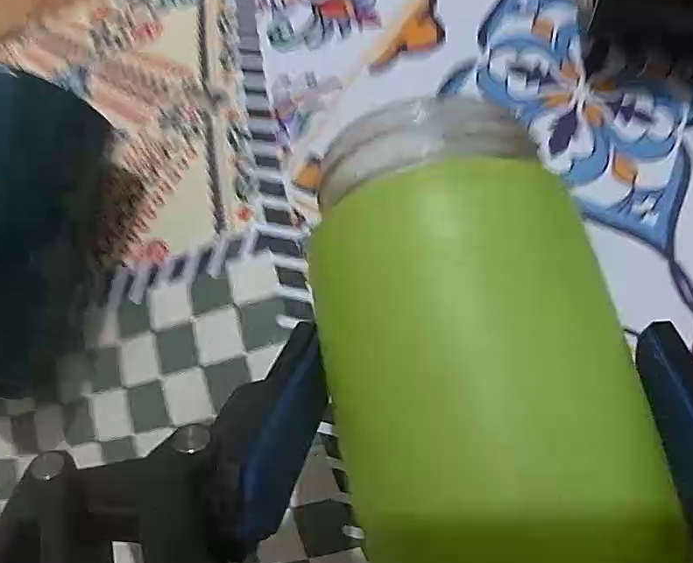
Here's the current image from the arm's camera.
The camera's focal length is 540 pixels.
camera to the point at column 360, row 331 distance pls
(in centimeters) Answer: 9.8 cm
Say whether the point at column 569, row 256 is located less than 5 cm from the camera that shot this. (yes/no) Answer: No
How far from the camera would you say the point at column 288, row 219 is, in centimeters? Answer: 16.4 cm
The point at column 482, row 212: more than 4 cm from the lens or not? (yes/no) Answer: Yes
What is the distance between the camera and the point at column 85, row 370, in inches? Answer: 6.4 in
